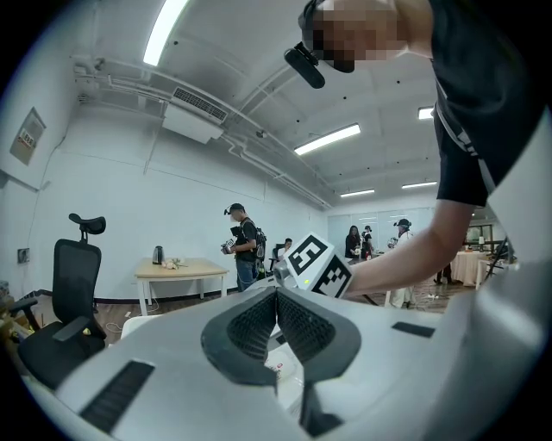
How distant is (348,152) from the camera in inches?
127.08

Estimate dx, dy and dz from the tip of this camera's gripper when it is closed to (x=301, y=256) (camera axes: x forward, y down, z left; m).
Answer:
(0.069, -0.005, -0.030)

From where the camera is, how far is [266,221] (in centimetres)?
339.1

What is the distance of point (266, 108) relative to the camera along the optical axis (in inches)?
83.45

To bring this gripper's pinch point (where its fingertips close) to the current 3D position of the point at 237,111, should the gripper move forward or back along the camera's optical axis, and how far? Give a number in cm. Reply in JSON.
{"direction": "forward", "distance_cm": 145.1}

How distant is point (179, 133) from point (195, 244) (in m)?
2.03

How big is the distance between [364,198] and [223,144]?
550.0 cm

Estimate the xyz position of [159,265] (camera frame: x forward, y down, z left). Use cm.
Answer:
(121.3, 52.4, 137.3)

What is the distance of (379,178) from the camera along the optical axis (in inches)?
162.24

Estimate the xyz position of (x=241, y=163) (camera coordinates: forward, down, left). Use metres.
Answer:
(2.983, -1.451, 0.809)

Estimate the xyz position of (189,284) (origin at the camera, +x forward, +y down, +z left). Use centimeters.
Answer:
(194.6, 112.2, 152.6)

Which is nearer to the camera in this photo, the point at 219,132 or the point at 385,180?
the point at 219,132

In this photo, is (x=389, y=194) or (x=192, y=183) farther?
(x=389, y=194)

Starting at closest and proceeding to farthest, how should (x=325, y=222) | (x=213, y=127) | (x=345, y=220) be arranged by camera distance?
(x=213, y=127), (x=345, y=220), (x=325, y=222)

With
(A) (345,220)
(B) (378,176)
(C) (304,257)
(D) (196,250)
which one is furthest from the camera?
(A) (345,220)

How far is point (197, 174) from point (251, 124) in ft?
5.00

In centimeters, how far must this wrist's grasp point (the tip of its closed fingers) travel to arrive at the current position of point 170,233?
243.5

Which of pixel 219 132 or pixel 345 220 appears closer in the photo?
pixel 219 132

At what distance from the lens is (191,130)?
5.639 ft

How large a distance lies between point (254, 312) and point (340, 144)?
159.13 inches

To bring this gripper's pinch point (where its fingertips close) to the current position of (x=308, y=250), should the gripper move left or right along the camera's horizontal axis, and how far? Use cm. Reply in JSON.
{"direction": "right", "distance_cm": 3.9}

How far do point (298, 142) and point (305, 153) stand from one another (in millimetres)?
546

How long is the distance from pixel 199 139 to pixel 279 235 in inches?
118.72

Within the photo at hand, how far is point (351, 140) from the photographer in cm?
278.7

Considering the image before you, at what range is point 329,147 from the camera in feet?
10.45

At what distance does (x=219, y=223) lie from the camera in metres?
2.50

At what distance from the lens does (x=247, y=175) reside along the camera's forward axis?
3.06 meters
